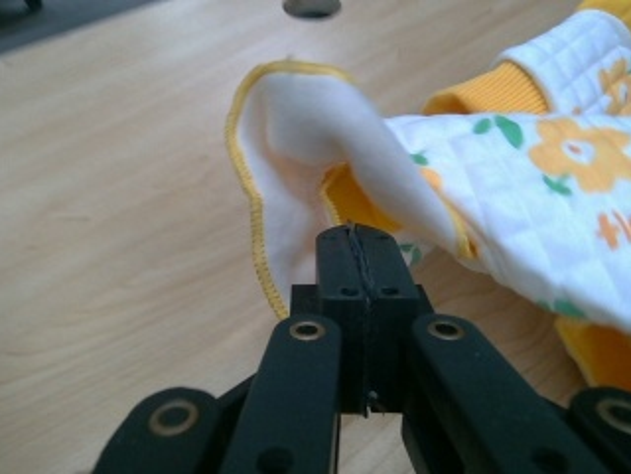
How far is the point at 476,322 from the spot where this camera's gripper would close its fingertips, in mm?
107

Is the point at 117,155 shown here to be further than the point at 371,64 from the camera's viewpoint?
No

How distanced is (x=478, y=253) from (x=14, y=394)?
18.8cm

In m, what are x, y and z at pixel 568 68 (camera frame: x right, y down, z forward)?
(0.091, -0.061, 0.154)

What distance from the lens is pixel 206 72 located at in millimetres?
303

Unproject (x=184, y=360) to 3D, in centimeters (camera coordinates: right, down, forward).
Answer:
(-5.6, 5.3, 18.3)

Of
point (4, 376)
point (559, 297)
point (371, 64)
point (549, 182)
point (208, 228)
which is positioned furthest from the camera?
point (371, 64)

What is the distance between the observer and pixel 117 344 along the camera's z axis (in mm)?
187

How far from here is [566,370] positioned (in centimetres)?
18.2

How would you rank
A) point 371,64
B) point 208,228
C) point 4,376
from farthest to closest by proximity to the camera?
point 371,64 → point 208,228 → point 4,376

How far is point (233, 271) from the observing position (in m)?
0.209

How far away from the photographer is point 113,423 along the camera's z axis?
0.551ft

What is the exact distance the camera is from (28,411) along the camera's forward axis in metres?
0.170

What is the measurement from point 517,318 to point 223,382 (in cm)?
13.3

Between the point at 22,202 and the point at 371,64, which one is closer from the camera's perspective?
the point at 22,202

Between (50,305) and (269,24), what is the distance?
26.2 cm

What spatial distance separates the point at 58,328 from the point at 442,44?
0.314 meters

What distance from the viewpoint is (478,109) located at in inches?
5.85

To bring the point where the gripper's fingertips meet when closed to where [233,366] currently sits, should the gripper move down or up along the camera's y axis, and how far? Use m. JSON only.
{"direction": "down", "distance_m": 0.048}

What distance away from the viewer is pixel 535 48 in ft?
0.506

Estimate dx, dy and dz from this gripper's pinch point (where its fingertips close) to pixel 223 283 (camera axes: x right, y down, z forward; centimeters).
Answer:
(-5.2, 1.5, 9.1)

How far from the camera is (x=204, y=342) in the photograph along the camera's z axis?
0.615 ft

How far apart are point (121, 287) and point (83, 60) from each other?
0.668 ft

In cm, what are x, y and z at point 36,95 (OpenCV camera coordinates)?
(-19.1, -9.7, 28.8)

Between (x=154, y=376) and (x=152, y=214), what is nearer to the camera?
(x=154, y=376)

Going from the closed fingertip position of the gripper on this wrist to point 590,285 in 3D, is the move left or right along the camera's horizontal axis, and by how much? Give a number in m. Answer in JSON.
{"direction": "right", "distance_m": 0.056}

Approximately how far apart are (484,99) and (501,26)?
24.2 centimetres
